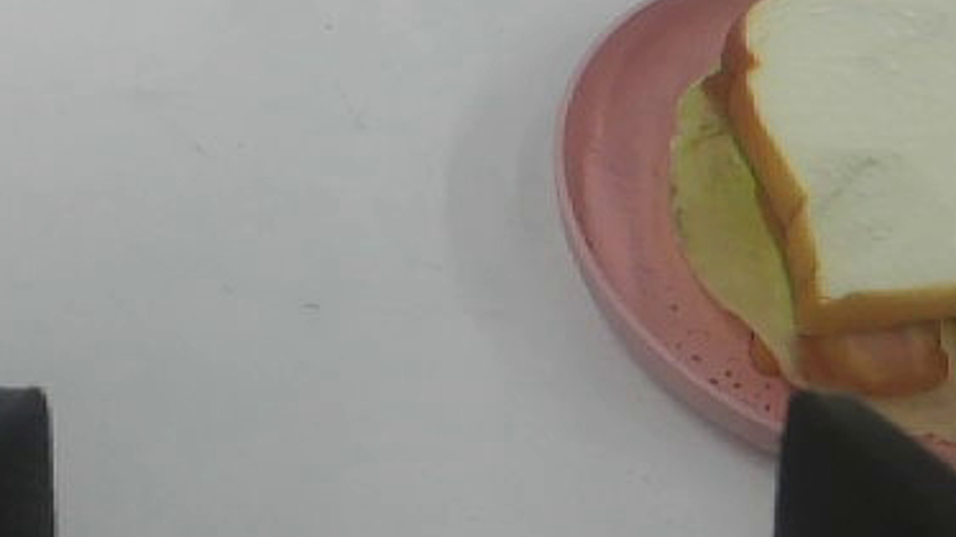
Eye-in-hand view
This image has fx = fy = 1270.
[request] Which side would I find the plate at pixel <612, 226> on relative to my fingers, left or right?
Options: left | right
[reply] right
[request] From the wrist camera view, is the sandwich at pixel <936, 182> on the gripper's left side?
Options: Yes | No
[reply] No
[request] From the tips of the fingers, how far forward along the approach axis is the sandwich at pixel <936, 182>?
Options: 138 mm | 253 mm
[reply] 253 mm
[request] Forward distance along the approach axis, fingertips to the plate at pixel <612, 226>?
Options: 474 mm | 290 mm
[reply] 290 mm
